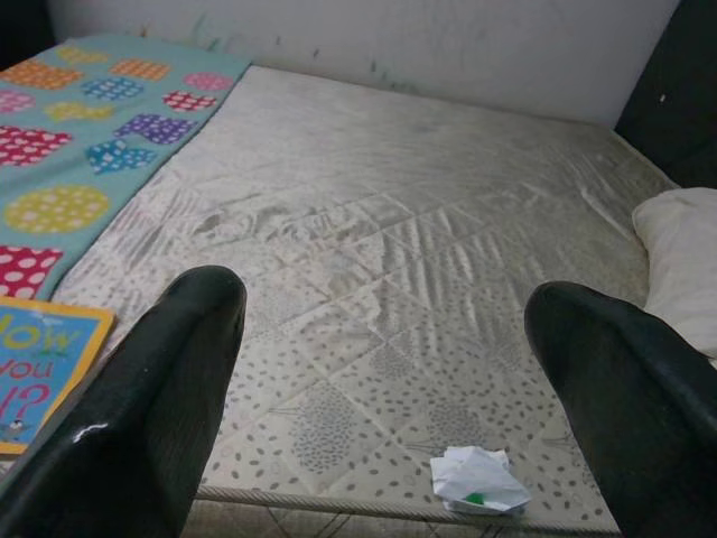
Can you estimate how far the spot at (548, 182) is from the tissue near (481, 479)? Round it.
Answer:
~91 centimetres.
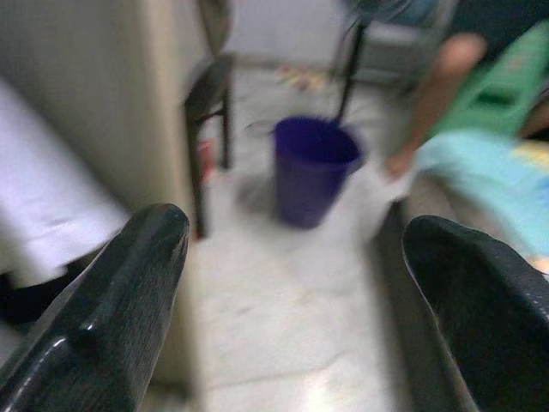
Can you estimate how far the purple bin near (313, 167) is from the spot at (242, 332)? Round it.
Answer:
~47 centimetres.
